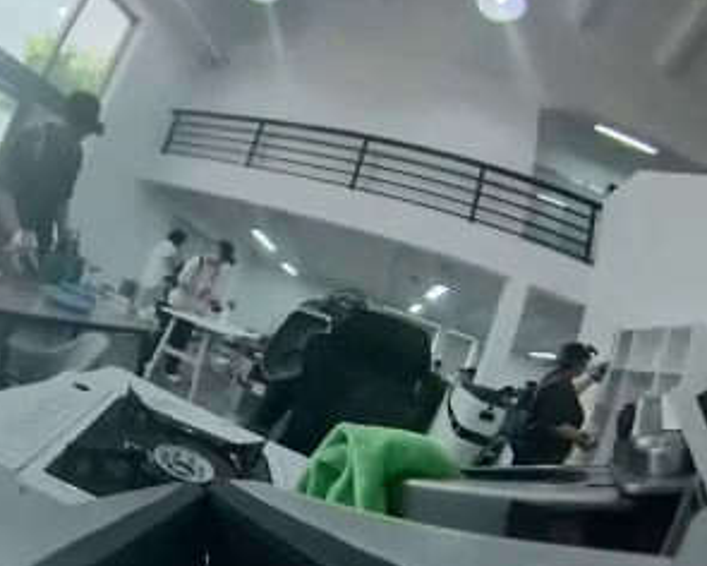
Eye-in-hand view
The scene depth at pixel (x=82, y=32) is 3.21 m.
The image puts pixel (x=542, y=224) at a depth of 4.62 m.
Checking pixel (x=310, y=25) against pixel (x=113, y=303), the farther from the camera turns out to be pixel (x=310, y=25).
The scene depth at pixel (x=104, y=284) is 4.32 m.
Going straight from pixel (x=113, y=303) to pixel (x=542, y=224) covers 4.76 m.
In this image, the depth of pixel (x=470, y=82) is roughly 4.87 m.
